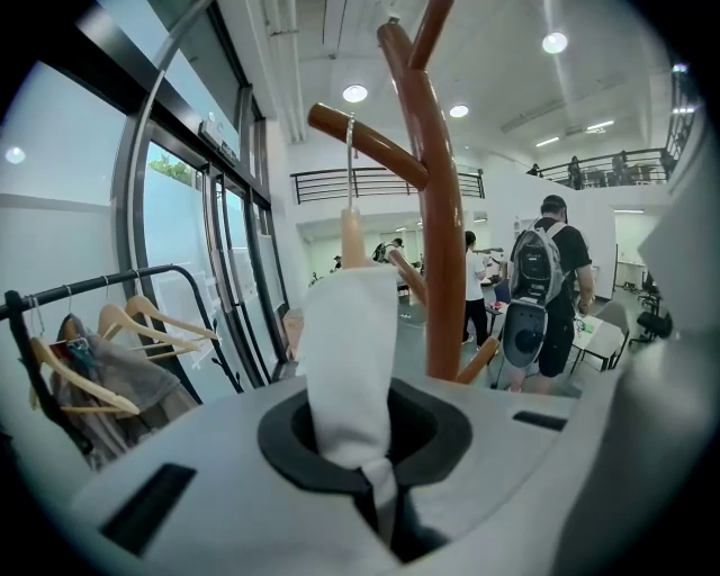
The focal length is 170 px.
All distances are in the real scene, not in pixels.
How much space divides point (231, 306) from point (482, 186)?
23.539 ft

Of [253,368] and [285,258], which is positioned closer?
[253,368]

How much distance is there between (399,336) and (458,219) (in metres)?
2.92

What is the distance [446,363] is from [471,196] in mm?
6505

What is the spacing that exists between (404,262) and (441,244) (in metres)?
0.07

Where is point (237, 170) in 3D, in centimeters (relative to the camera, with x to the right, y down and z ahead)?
(-134.6, -126.9, 142.8)

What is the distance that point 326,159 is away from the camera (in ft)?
12.64

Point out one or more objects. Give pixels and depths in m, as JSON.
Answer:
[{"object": "white garment", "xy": [349, 360], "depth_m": 0.072}]

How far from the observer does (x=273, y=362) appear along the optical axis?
2042 millimetres

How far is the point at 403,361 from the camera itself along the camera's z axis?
2.17 m

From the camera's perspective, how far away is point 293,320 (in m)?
2.29

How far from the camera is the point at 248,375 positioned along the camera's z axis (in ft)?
4.34

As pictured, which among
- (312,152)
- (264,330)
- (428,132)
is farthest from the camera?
(312,152)

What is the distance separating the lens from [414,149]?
0.10m

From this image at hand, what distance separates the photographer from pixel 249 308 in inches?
65.36

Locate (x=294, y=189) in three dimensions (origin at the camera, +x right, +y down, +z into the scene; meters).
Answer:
(-1.632, -2.380, 3.760)

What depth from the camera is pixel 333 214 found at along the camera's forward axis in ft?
13.71

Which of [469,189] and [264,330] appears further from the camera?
[469,189]
